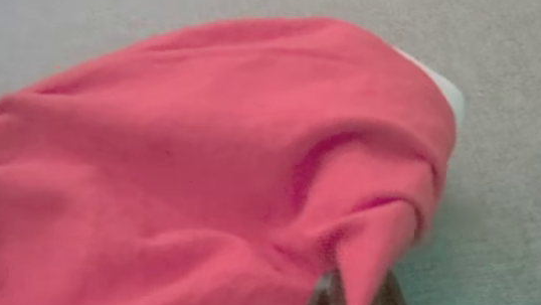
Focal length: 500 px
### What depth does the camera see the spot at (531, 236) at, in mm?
144

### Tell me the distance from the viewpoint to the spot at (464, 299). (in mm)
131

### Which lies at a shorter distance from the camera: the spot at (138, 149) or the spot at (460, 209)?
spot at (138, 149)

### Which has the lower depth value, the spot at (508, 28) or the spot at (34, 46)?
spot at (508, 28)

